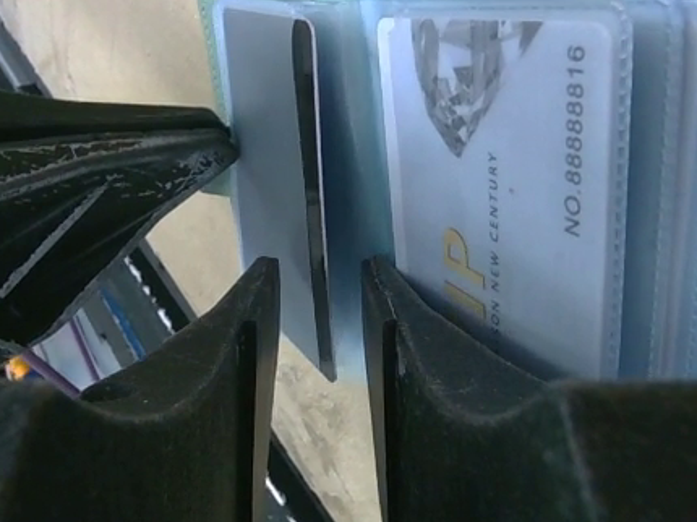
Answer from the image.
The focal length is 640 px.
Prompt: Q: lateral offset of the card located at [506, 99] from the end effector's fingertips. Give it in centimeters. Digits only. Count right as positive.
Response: 2.7

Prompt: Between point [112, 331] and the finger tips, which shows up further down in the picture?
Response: point [112, 331]

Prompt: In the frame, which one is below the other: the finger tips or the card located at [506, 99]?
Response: the finger tips

